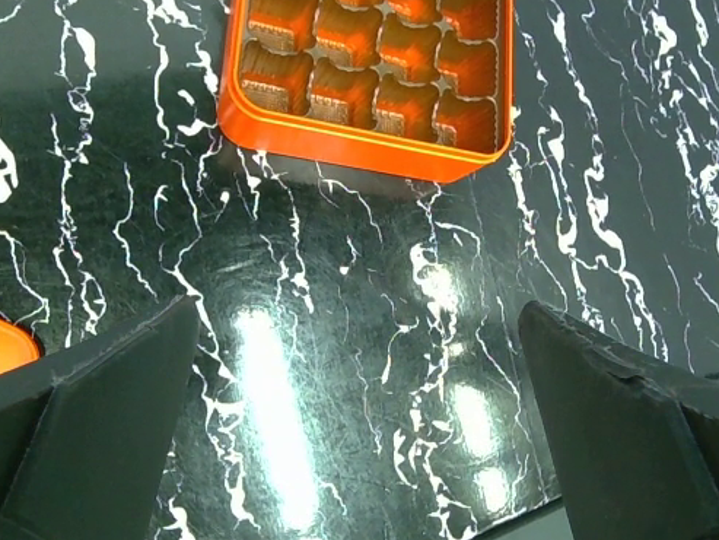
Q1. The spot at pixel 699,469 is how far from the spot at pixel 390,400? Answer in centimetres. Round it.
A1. Roughly 31 cm

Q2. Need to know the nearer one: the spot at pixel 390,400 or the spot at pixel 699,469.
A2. The spot at pixel 699,469

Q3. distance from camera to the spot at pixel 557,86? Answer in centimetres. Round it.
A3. Roughly 46 cm

